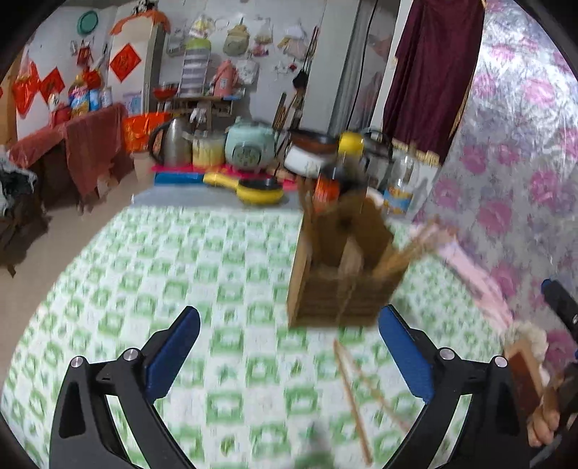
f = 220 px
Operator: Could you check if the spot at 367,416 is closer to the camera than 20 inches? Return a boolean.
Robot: true
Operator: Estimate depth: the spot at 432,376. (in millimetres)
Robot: Roughly 56 millimetres from the viewpoint.
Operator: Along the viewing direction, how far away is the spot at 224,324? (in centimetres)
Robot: Looks like 30.2 centimetres.
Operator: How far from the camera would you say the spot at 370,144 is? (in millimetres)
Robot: That's 853 millimetres.
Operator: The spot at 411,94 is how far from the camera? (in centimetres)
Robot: It's 75.3 centimetres away.
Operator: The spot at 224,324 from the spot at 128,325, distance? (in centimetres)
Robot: I get 15.3 centimetres.
